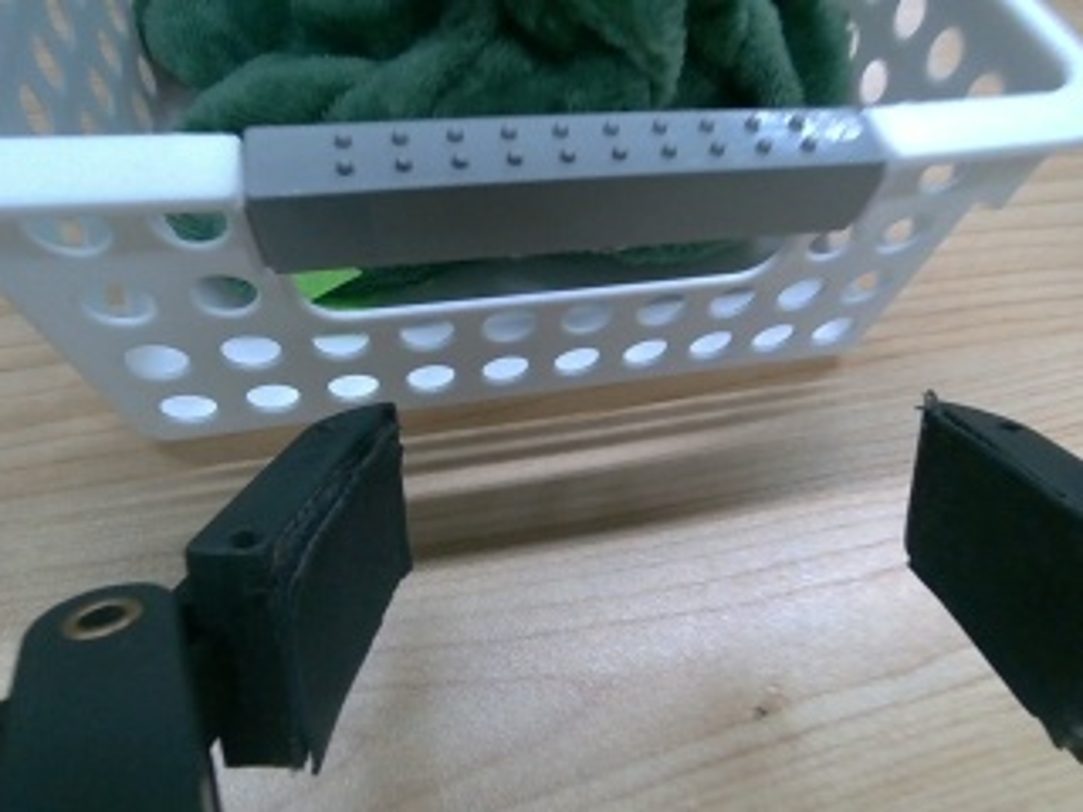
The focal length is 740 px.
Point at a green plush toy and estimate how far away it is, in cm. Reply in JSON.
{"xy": [279, 59], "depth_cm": 14.4}
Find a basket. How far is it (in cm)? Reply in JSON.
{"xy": [32, 191], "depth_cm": 7.9}
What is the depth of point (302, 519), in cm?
7.1
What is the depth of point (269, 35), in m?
0.15
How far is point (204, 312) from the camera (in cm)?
10.9
